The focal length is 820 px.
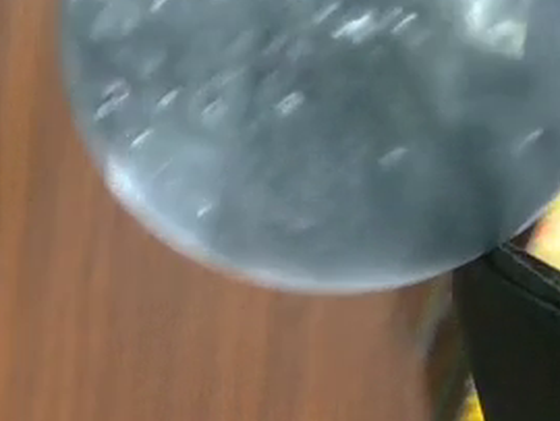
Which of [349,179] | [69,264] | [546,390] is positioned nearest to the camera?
[546,390]

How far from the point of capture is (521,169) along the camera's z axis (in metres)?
0.127

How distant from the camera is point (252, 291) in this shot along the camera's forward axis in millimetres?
266

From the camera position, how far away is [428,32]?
0.117 m

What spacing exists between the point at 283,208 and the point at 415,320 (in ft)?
0.483

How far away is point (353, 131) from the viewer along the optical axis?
125 mm

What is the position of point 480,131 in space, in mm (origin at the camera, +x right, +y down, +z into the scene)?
(30, -12, 124)

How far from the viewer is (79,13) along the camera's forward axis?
0.117 m

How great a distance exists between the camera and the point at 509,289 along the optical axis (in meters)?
0.123

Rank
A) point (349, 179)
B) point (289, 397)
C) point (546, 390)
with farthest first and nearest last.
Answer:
point (289, 397) > point (349, 179) > point (546, 390)

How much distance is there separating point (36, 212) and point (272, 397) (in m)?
0.104

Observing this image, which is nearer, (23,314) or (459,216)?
(459,216)

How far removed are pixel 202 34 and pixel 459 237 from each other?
5.2 centimetres

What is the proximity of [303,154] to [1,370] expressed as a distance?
0.667ft

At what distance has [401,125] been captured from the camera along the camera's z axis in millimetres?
124

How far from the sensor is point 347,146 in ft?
0.415

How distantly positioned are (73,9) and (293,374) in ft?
0.622

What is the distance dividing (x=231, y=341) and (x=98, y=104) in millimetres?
164

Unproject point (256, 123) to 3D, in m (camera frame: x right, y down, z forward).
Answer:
(-0.004, -0.013, 0.125)

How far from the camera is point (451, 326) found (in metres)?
0.268

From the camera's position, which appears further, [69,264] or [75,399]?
[75,399]

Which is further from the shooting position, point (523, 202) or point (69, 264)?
point (69, 264)

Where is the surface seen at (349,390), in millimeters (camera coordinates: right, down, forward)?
(23, 61, 285)
